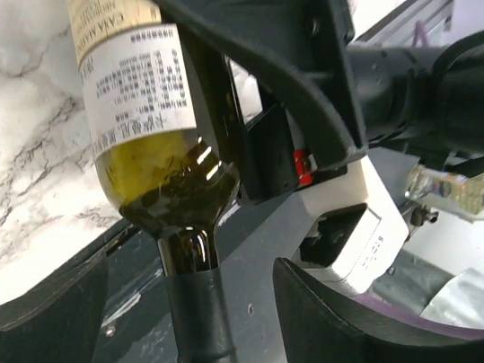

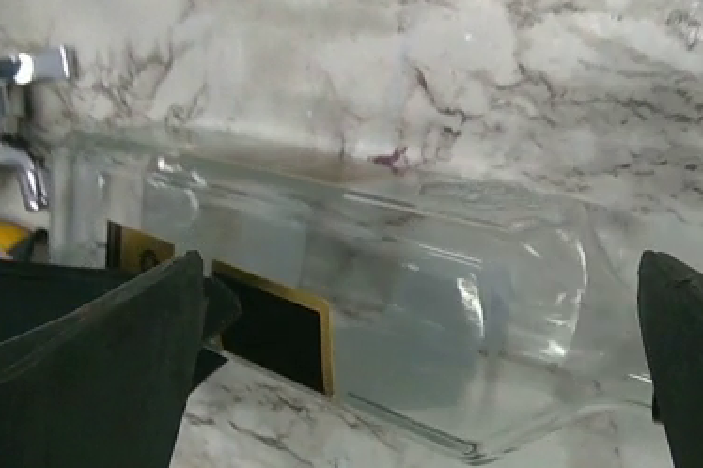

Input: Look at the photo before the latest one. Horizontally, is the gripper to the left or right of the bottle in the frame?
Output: Right
